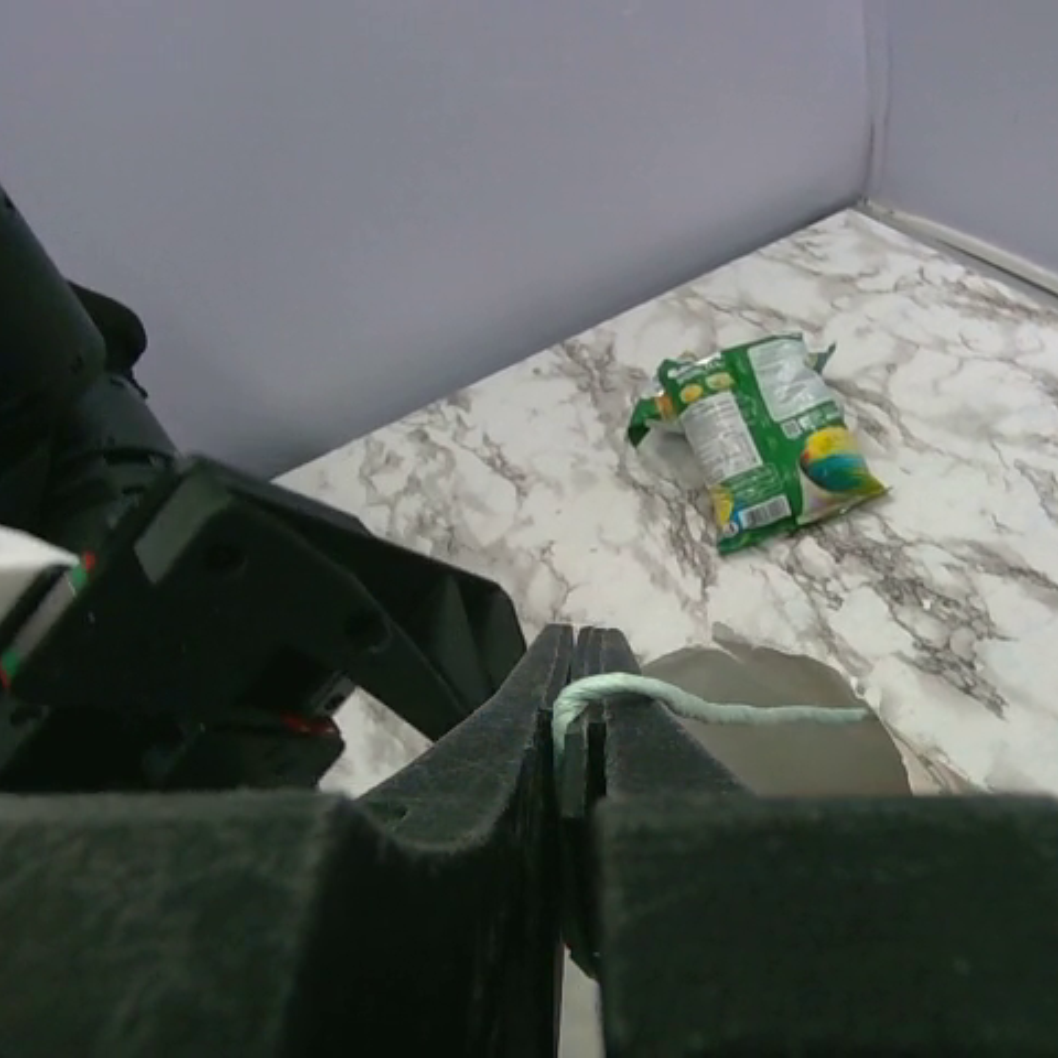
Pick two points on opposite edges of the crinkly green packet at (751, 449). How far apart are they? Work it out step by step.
Physical size ≈ 13.9 cm
Endpoints: (717, 353), (782, 534)
Size in pixels = √((782 - 717)² + (534 - 353)²) = 192 px
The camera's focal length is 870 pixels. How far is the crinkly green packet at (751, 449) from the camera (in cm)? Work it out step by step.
Distance = focal length × physical size / size in pixels = 870 × 13.9 / 192 = 63.0 cm
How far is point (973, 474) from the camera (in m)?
0.634
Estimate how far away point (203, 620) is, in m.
0.180
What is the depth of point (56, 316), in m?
0.208
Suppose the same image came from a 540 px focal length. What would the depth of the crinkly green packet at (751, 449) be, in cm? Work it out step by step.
Distance = focal length × physical size / size in pixels = 540 × 13.9 / 192 = 39.1 cm
